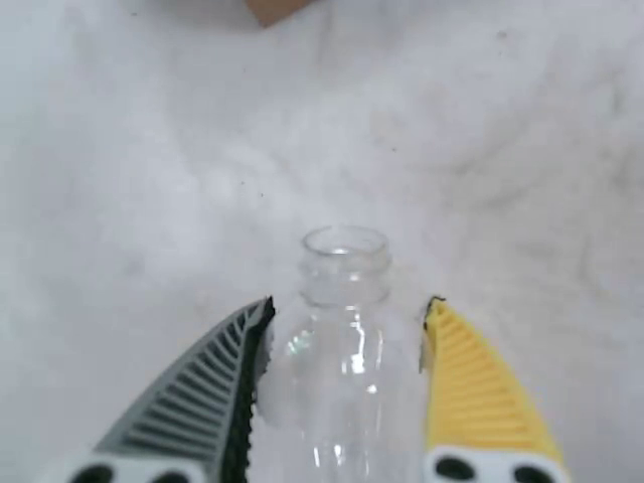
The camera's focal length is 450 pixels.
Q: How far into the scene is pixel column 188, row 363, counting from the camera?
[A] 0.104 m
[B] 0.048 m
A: [A] 0.104 m
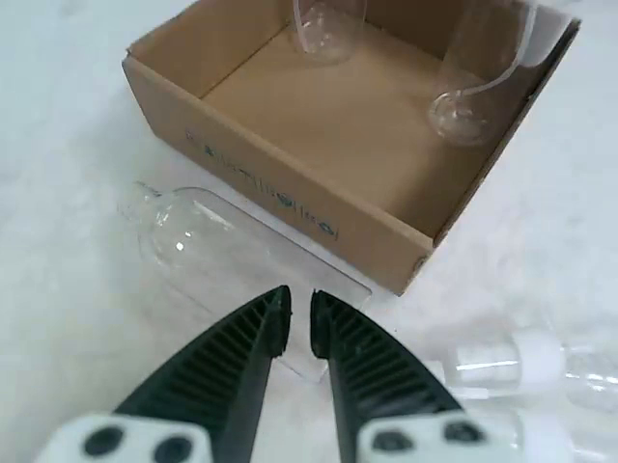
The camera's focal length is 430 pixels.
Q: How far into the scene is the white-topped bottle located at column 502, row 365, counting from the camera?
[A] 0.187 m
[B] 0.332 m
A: [A] 0.187 m
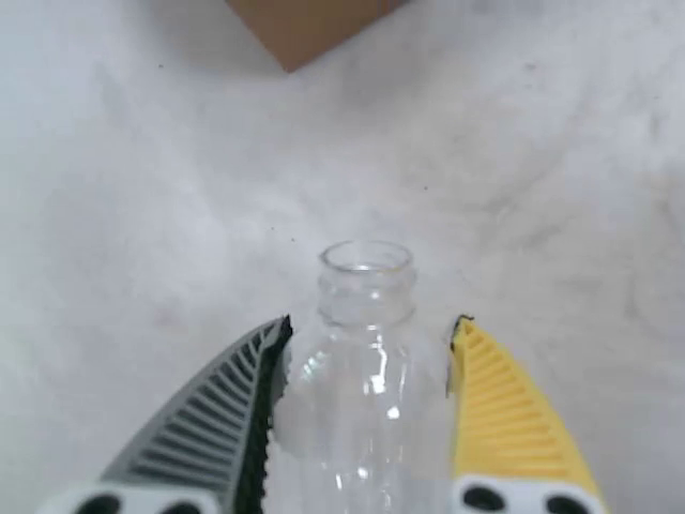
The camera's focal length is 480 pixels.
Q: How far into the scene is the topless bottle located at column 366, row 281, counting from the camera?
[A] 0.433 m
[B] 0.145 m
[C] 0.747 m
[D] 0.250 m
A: [B] 0.145 m
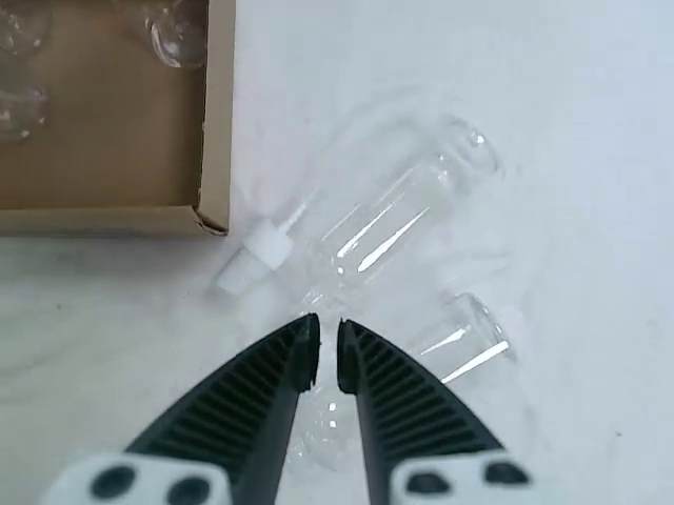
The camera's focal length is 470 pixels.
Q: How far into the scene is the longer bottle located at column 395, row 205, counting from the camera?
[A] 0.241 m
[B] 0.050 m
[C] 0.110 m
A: [A] 0.241 m
